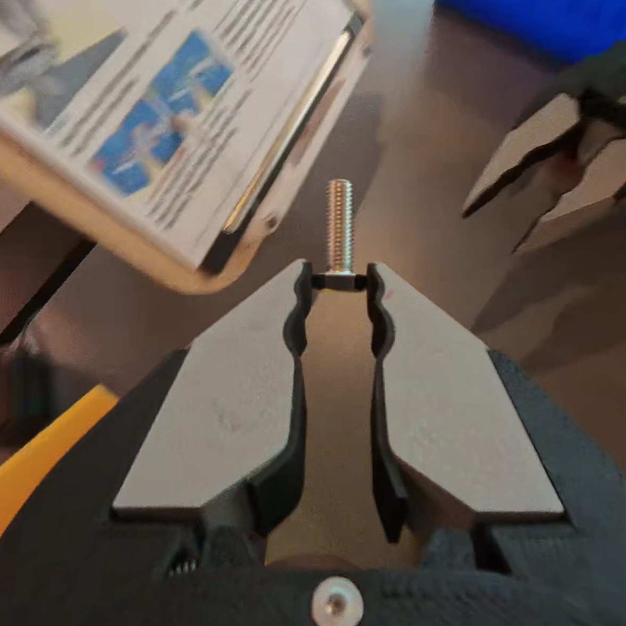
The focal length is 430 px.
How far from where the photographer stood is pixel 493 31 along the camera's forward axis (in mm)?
485

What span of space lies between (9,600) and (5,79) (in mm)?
263

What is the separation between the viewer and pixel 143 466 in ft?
0.238

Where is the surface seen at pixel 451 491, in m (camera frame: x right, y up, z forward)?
(0.022, -0.027, 0.065)

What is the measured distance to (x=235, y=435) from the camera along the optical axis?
0.077 meters

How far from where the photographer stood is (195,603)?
0.052 metres

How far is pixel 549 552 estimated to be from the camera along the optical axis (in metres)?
0.057

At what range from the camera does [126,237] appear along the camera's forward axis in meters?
0.281

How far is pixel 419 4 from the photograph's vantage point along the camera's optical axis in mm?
523

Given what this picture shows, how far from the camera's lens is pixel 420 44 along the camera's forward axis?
0.498 meters

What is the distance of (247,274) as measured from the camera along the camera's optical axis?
16.81 inches

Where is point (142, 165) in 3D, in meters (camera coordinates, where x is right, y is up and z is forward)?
(-0.108, 0.096, 0.283)

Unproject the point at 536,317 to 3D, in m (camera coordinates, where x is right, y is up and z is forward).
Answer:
(0.193, -0.003, 0.356)
